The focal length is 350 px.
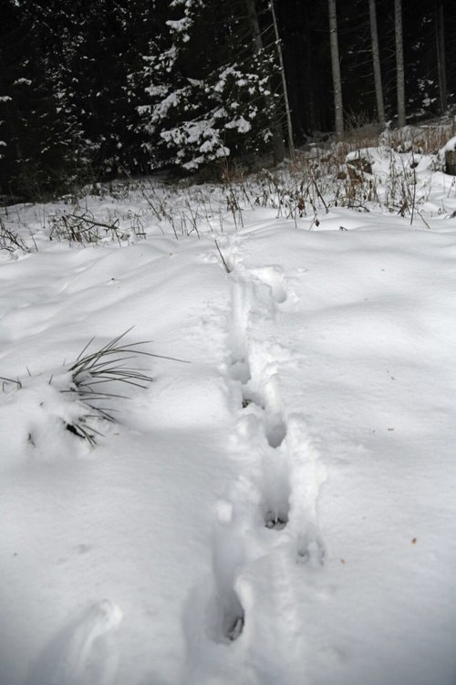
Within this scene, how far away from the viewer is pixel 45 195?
7930 millimetres

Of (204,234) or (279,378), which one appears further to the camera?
(204,234)

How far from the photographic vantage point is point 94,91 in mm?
11367

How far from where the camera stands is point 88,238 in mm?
3945

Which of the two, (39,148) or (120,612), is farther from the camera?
(39,148)

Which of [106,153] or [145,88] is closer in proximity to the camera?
[145,88]

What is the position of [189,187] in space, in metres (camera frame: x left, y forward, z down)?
(0.95, 8.68, -3.81)

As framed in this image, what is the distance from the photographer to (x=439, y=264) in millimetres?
1812

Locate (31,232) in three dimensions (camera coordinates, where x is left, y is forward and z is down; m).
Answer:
(2.59, 4.65, -1.46)

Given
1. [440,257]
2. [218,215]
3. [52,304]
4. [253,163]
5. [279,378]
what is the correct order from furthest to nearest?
[253,163], [218,215], [52,304], [440,257], [279,378]

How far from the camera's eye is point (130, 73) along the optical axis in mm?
9211

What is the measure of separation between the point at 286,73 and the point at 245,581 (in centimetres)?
1957

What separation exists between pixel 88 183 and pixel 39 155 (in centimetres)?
129

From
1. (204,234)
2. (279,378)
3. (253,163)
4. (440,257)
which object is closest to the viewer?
(279,378)

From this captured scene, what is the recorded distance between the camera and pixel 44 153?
30.2ft

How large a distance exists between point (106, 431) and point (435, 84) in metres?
23.3

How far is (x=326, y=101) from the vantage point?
1844 cm

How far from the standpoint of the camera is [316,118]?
17.7 meters

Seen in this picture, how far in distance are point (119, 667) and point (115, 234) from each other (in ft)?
13.0

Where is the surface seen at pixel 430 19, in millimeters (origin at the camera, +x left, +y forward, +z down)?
(-8919, 15578, -14255)

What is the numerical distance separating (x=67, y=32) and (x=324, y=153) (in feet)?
41.8

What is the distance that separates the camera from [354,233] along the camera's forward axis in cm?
242

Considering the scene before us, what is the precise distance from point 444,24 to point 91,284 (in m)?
23.1
